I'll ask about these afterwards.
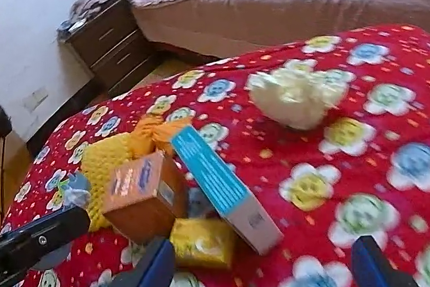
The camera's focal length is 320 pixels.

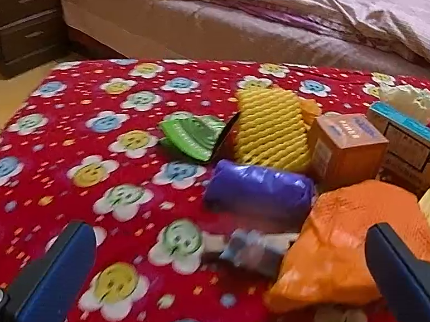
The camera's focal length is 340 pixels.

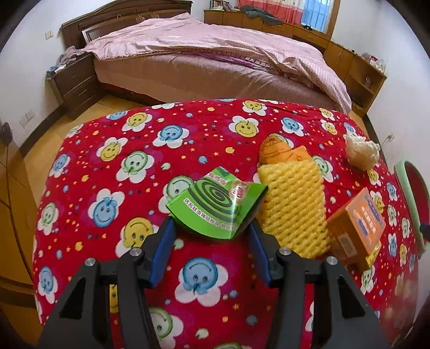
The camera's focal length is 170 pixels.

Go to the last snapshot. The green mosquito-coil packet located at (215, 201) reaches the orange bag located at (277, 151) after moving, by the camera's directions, 0.056 metres to the right, 0.041 metres up and 0.026 metres forward.
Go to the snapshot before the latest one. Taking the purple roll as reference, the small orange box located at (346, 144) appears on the right side in the photo.
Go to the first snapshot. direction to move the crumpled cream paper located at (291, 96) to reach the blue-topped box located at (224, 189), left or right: left
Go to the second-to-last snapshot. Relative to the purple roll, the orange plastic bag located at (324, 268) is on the right in the image.
